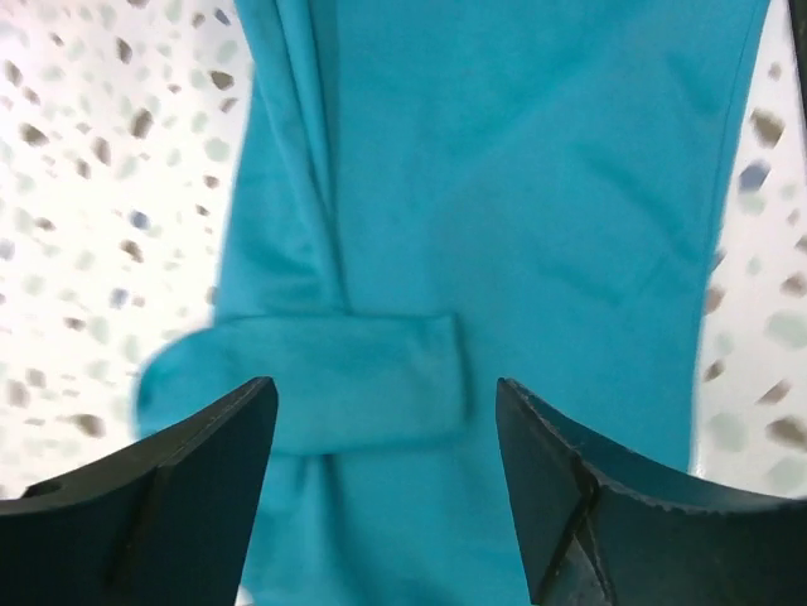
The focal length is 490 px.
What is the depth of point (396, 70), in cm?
30.0
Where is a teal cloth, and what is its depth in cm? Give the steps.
Location: (481, 186)
Endpoints: (223, 253), (698, 334)
Span in the image = √((698 − 223)² + (334 − 253)²) = 482 px
Real span ≈ 28.3 cm
Depth = focal length × real span ÷ span in the image = 490 × 28.3 ÷ 482 = 28.8 cm
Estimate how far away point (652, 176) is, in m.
0.26
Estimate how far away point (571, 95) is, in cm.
27.1
